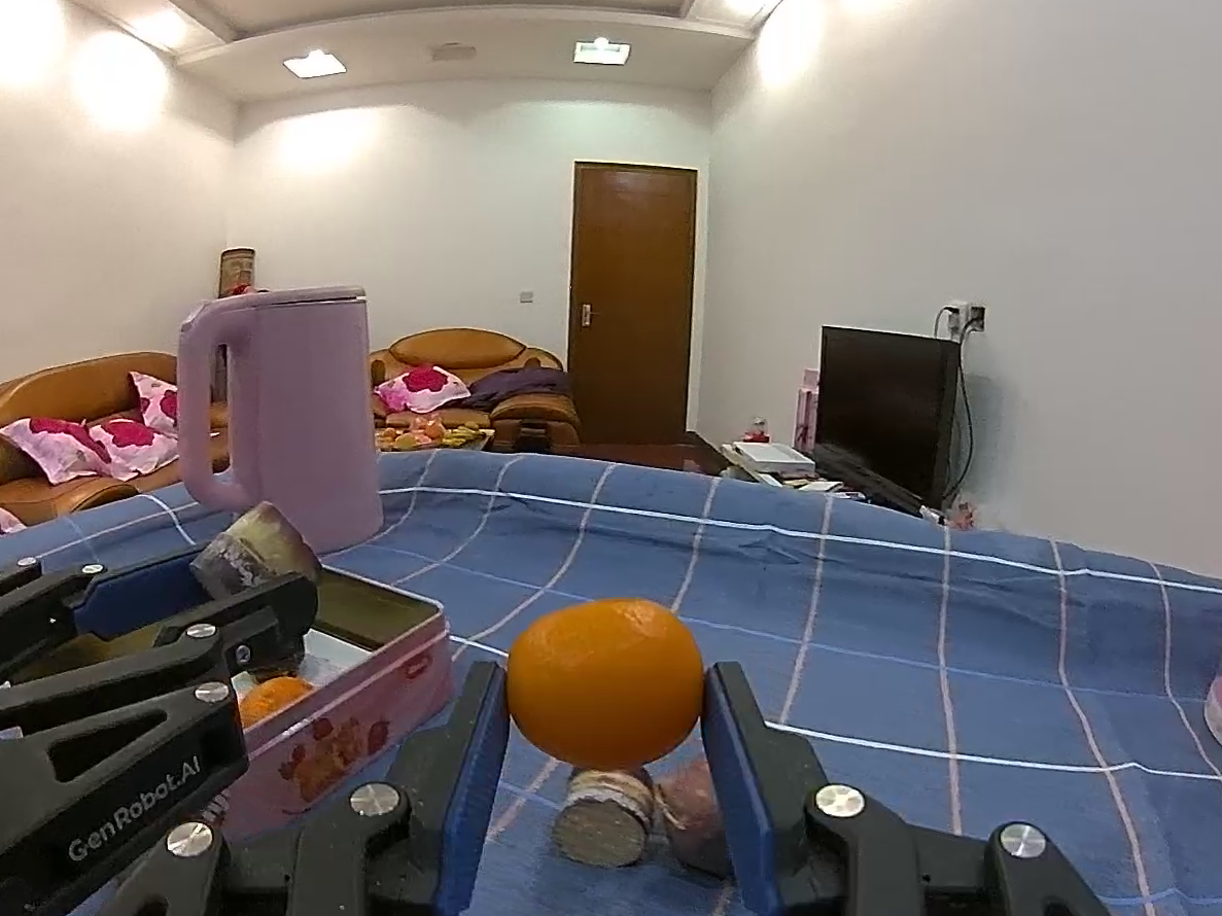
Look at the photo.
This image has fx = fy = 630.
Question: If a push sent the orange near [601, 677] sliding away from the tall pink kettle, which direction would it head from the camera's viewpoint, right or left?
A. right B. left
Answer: A

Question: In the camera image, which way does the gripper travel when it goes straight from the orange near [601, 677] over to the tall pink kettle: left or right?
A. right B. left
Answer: B

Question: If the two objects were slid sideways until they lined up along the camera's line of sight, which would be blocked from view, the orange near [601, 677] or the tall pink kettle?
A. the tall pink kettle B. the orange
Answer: A

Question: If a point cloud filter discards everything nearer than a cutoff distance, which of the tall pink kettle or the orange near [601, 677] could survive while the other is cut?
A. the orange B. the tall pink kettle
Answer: B

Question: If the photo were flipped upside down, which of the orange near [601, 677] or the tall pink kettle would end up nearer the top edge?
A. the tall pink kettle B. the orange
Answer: B

